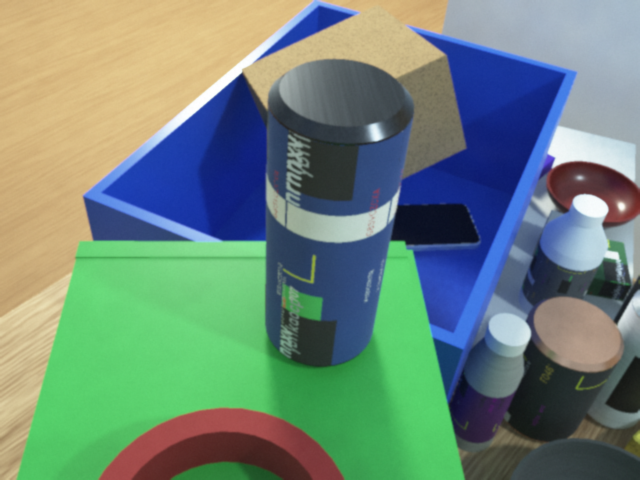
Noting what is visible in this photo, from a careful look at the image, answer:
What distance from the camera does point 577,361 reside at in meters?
0.51

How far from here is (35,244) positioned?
1.58 m

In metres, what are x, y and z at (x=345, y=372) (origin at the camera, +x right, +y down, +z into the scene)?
(0.012, 0.062, 0.318)

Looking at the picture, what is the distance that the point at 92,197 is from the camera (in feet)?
1.69

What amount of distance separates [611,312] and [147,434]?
0.56 m

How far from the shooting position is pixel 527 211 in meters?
0.80

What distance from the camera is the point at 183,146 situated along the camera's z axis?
607mm

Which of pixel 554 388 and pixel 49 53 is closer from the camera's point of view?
pixel 554 388

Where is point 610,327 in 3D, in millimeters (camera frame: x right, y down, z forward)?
(227, 68, 533)

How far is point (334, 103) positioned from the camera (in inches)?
9.34

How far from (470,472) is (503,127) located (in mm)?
387

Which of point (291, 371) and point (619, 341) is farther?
point (619, 341)

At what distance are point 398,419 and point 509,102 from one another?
0.53 meters

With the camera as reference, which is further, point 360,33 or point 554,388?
point 360,33

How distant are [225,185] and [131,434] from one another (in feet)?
1.47

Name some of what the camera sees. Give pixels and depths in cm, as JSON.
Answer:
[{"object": "bottle", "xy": [489, 382], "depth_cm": 50.5}]

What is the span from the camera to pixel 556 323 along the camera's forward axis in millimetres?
532

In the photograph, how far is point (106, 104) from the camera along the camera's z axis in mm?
2013
